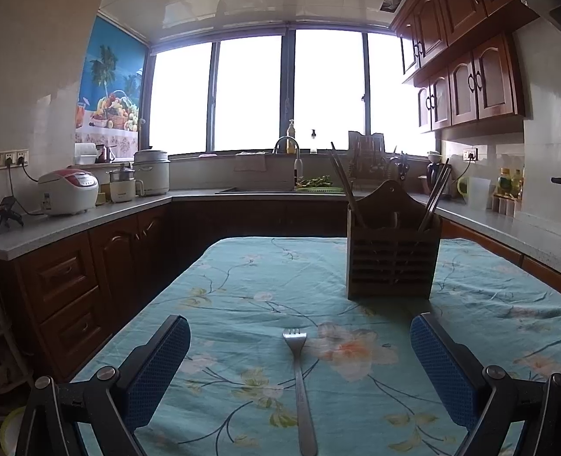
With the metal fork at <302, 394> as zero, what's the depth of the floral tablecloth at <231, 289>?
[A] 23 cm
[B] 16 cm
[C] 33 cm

[A]

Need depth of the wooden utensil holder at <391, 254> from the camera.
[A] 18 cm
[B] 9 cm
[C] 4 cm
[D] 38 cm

[D]

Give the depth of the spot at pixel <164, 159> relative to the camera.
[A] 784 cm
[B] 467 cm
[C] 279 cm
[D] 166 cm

[D]

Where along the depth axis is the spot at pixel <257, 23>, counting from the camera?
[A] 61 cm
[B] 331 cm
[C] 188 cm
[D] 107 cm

[C]

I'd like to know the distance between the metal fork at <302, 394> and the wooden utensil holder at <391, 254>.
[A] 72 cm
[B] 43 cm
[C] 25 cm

[C]

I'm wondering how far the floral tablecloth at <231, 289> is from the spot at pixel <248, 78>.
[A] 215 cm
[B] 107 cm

[A]

